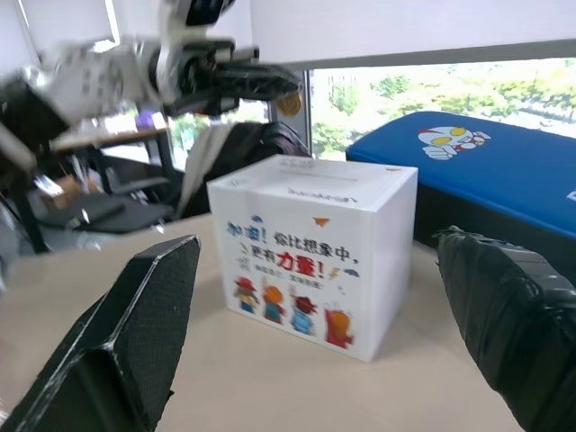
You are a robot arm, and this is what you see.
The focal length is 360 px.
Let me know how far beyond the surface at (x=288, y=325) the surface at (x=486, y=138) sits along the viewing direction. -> Approximately 0.115 metres
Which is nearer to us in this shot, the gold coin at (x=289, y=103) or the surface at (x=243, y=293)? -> The gold coin at (x=289, y=103)
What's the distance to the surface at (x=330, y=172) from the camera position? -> Approximately 0.332 metres
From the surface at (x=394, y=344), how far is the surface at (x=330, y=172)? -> Approximately 0.162 metres
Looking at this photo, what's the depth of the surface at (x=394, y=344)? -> Approximately 0.303 metres
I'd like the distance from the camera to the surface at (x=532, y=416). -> Approximately 0.066 metres
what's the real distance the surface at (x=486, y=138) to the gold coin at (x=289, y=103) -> Approximately 0.295 metres
